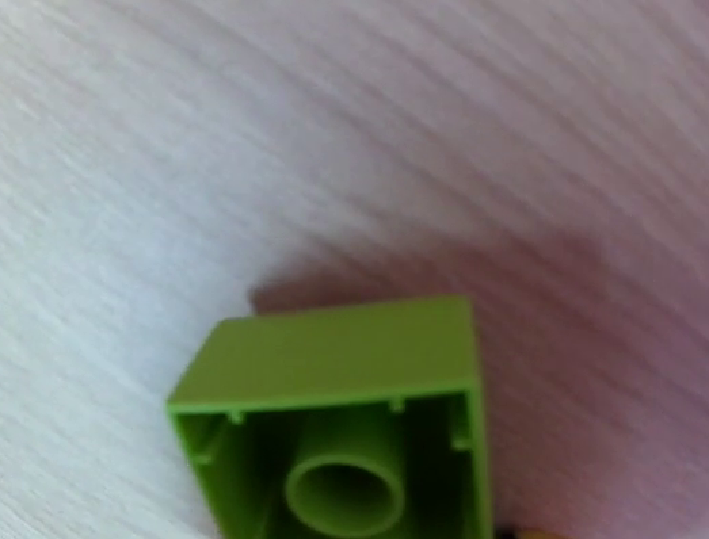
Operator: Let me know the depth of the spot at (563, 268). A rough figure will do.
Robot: About 7 centimetres from the camera.
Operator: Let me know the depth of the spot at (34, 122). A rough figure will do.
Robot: About 7 centimetres from the camera.
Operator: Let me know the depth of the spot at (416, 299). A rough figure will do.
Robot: About 7 centimetres from the camera.
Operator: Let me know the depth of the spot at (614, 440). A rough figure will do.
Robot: About 8 centimetres from the camera.
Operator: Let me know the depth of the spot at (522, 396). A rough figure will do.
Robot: About 8 centimetres from the camera.
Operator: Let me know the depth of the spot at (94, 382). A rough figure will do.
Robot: About 8 centimetres from the camera.
